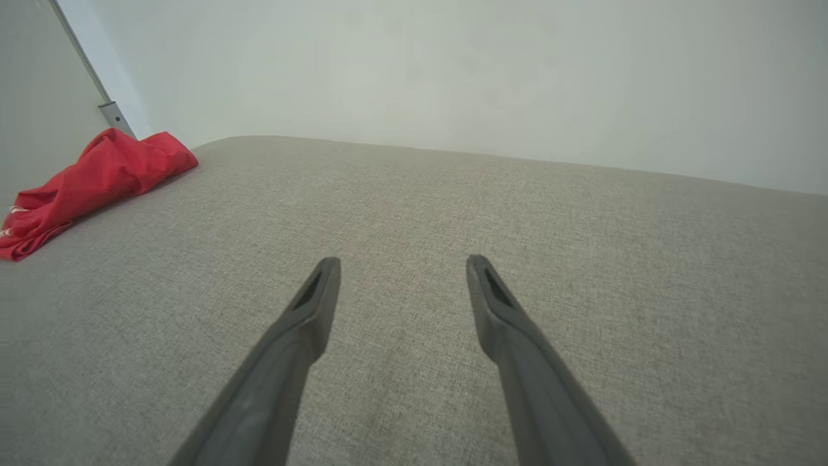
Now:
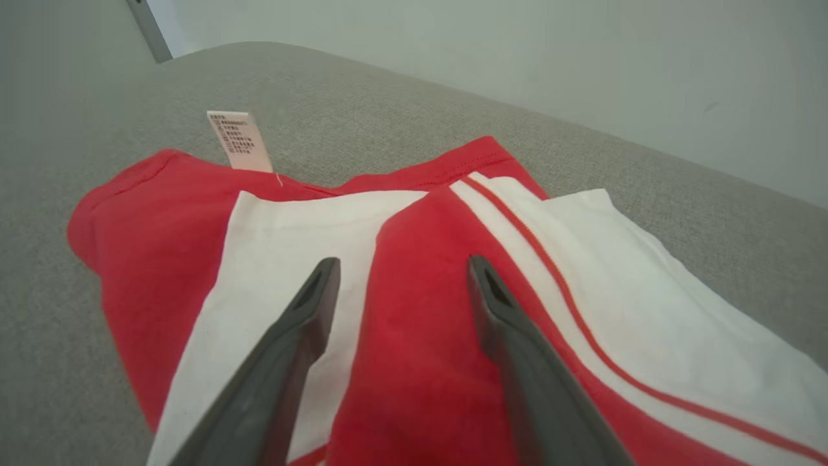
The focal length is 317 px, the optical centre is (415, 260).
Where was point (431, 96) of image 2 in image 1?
[374, 152]
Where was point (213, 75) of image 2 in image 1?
[210, 162]
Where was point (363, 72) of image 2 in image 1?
[322, 144]
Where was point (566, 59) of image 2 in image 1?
[469, 112]
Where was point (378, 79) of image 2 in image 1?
[334, 147]
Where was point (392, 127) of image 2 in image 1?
[351, 175]
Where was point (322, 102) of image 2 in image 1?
[298, 168]
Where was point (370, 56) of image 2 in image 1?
[322, 132]
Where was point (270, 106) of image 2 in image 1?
[262, 176]
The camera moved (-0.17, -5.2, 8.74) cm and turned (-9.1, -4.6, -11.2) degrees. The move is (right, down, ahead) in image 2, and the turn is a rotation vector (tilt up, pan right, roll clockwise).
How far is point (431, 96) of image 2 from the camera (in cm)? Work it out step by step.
Same point in image 1: (374, 152)
Lens distortion: small
Without the rotation = (374, 152) rotated by (9.1, 4.6, 11.2) degrees = (426, 89)
Parallax in y = 89 − 96 = -7 px, too small to triangulate
Estimated depth ≈ 25.6 cm
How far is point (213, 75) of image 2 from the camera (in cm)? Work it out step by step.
Same point in image 1: (210, 162)
Lens distortion: small
Without the rotation = (210, 162) rotated by (9.1, 4.6, 11.2) degrees = (259, 72)
Parallax in x = 259 − 213 = 46 px
Pixels from centre = 259 − 415 = -156 px
Depth = (focal length × move right − pixels from centre × move ahead) / parallax = (317 × (-0.17) − (-156) × 8.74) / 46 = (-53.89 − (-1363.44)) / 46 = 1309.55 / 46 = 28.5 cm
